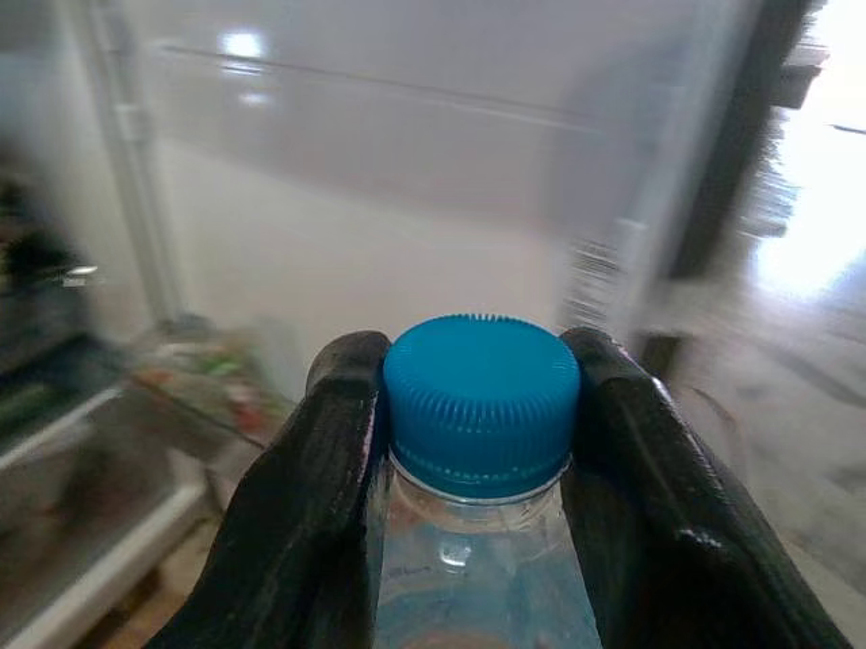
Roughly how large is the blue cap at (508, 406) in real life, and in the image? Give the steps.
True size ≈ 2.5 cm
Edges: (390, 406), (575, 406)
Size in pixels = 575 - 390 = 185 px
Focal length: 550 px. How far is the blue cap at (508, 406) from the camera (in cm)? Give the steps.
Depth = focal length * true size / size in pixels = 550 * 2.5 / 185 = 7.4 cm
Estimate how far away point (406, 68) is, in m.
0.36
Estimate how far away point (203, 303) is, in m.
0.63
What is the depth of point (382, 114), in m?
0.39
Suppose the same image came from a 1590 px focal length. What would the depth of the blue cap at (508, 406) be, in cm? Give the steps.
Depth = focal length * true size / size in pixels = 1590 * 2.5 / 185 = 21.5 cm
